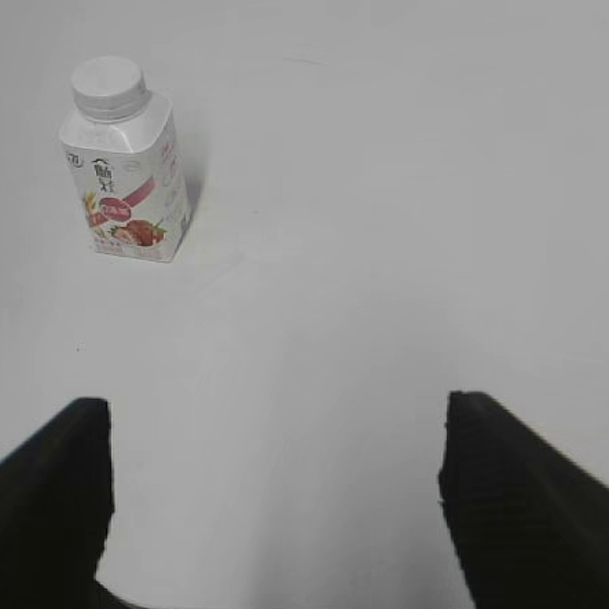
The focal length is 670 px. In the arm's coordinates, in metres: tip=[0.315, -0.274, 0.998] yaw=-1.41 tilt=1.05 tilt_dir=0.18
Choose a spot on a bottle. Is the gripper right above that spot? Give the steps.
Bottle: pixel (121, 165)
Spot straight below the gripper: below the picture
Error right in the picture ≈ -0.087 m
Error up in the picture ≈ 0.235 m
Picture right, in the arm's axes = (cos(yaw), sin(yaw)) = (cos(-1.41), sin(-1.41)) = (0.160, -0.987)
Picture up, in the arm's axes = (-sin(yaw), cos(yaw)) = (0.987, 0.160)
Move = error right * picture right + error up * picture up = -0.087 * (0.160, -0.987) + 0.235 * (0.987, 0.160) = (0.218, 0.123) m
Goal = tip + move = (0.315, -0.274) + (0.218, 0.123) = (0.533, -0.151) m
Distance to move = sqrt(0.218^2 + 0.123^2) = 0.250 m
Lined up (within 0.02 m)? 0.250 >= 0.02, so no
